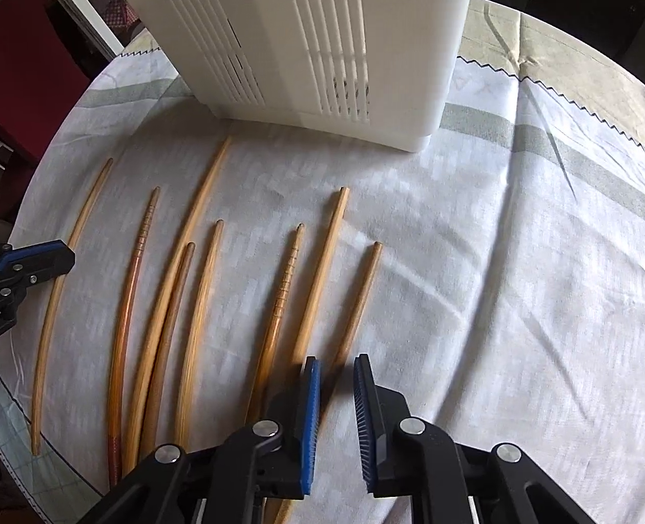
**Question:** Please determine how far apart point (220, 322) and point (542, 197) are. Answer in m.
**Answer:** 0.17 metres

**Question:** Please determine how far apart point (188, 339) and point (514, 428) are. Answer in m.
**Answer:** 0.15 metres

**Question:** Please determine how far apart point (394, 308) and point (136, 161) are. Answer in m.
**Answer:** 0.19 metres

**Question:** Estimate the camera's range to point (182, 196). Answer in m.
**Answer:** 0.16 metres

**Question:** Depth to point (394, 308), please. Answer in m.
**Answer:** 0.13 metres

